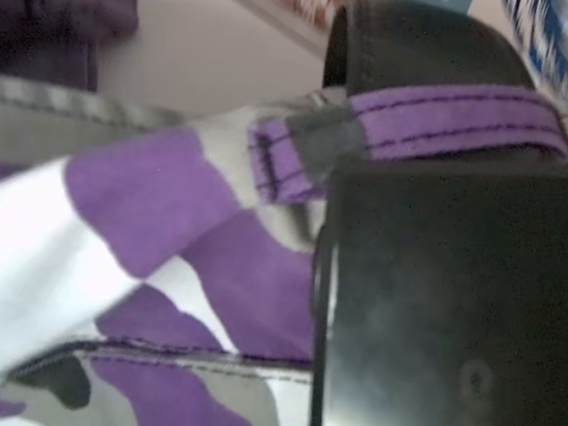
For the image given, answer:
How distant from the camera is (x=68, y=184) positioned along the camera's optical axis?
98 mm

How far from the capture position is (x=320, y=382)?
78 mm

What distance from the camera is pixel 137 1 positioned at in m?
0.50

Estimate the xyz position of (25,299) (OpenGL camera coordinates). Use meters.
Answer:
(-0.036, -0.011, -0.104)

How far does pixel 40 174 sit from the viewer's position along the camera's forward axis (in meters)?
0.10

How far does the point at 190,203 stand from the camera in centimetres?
9.6

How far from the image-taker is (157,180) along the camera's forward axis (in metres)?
0.10

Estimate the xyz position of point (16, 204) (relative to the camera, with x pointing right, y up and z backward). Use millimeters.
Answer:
(-36, 2, -99)

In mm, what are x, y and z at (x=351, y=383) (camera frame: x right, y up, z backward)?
(9, -20, -76)

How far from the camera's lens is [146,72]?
1.577ft

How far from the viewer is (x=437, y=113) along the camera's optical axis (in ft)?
0.27

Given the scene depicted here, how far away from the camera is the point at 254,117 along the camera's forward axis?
96 mm
